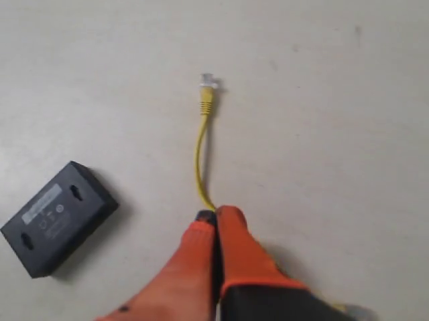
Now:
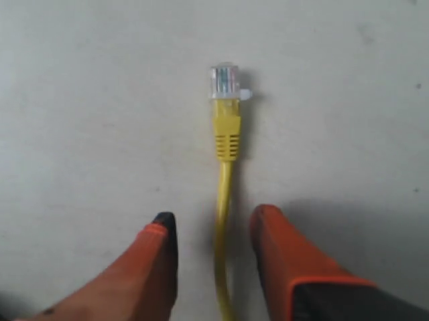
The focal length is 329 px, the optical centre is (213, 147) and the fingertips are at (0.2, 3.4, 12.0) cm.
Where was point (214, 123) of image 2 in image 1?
[200, 96]
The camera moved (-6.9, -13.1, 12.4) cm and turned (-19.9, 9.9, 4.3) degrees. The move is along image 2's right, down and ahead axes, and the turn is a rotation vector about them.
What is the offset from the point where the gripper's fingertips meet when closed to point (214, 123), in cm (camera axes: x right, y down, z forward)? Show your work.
Match in image 1: (200, 96)
Lens distortion: small
With the camera's turn undone = (200, 96) rotated by (19.9, -9.9, -4.3) degrees = (127, -33)
Parallax in y = -33 - 123 = -156 px
Pixels from centre = -33 - 147 = -180 px
Depth = (focal length * move down - pixels from centre * move ahead) / parallax = (329 * (-13.1) - (-180) * 12.4) / (-156) = (-4309.9 - (-2232)) / (-156) = -2077.9 / (-156) = 13.3 cm
Right of the camera = (x - centre x) * depth / focal length = (214 - 213) * 13.3 / 329 = 0.0 cm
Down from the camera = (y - centre y) * depth / focal length = (123 - 147) * 13.3 / 329 = -1.0 cm
Offset = (right, down, depth) - fingertips = (0.0, -1.0, 13.3) - (0.2, 3.4, 12.0) = (-0.2, -4.4, 1.3) cm
Between the fingers? no
